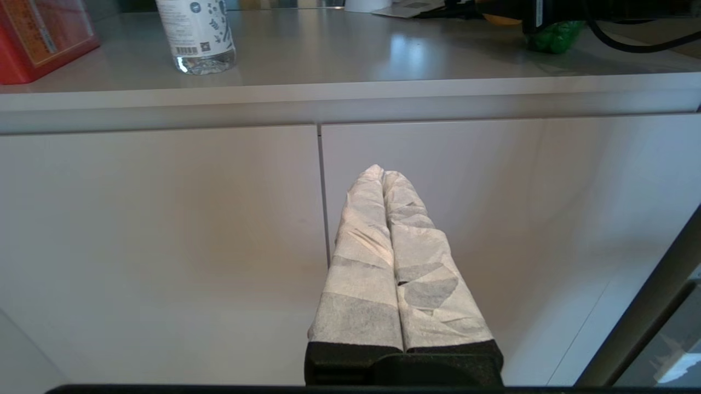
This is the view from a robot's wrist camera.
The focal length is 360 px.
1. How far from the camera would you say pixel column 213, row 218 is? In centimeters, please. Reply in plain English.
That's 45.4 centimetres.
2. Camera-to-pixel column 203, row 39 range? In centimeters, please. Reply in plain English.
It's about 38.1 centimetres away.
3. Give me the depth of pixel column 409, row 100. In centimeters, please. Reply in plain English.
The depth is 37.1 centimetres.
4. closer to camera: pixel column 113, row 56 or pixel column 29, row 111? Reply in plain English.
That would be pixel column 29, row 111.
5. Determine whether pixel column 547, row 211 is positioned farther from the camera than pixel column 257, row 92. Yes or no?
Yes.
